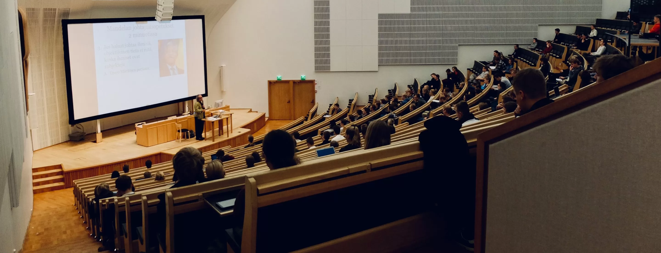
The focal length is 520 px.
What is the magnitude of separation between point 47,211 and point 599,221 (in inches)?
333

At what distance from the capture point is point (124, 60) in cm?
1179

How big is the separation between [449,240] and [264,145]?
1123 mm

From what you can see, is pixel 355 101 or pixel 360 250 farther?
pixel 355 101

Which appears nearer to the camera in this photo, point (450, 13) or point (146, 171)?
point (146, 171)

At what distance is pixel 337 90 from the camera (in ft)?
52.2

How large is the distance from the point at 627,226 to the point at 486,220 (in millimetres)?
525

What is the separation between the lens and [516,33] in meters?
15.4

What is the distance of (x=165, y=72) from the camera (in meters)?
12.9

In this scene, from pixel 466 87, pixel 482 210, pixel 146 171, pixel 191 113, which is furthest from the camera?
pixel 191 113

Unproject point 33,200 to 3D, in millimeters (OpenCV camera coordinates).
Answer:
(-5057, 1261, 8867)

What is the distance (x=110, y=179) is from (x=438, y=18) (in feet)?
35.7

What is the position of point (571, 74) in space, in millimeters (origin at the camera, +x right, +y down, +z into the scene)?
(3673, -786, 7945)

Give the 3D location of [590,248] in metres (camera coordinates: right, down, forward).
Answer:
(0.85, 0.40, 1.71)

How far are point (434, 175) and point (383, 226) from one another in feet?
1.23

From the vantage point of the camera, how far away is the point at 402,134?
5.12 metres

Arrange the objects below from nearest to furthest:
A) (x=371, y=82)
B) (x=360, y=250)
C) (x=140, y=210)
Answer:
(x=360, y=250) → (x=140, y=210) → (x=371, y=82)

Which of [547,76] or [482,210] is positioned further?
[547,76]

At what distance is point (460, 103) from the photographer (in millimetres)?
3793

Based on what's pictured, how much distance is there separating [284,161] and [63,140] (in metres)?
10.7

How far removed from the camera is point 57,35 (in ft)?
35.7

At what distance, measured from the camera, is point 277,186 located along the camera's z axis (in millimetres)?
2260

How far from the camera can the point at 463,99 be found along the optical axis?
31.8 ft
